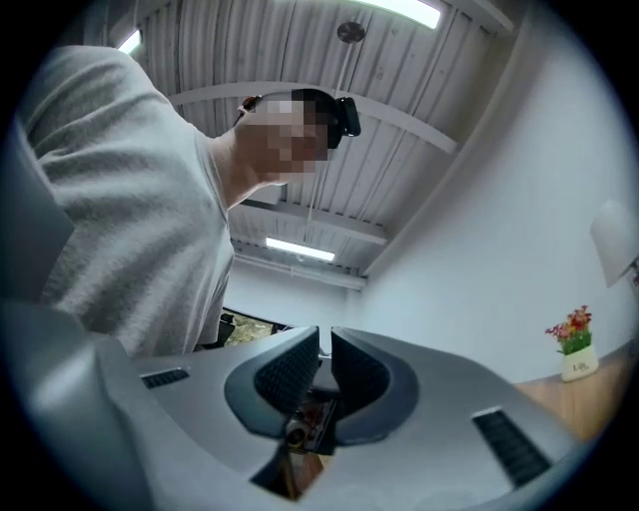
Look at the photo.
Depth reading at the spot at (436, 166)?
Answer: 4.8 ft
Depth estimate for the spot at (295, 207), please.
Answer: 8.3 ft
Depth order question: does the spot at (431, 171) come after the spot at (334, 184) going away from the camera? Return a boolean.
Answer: False
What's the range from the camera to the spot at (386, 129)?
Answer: 4.6 ft
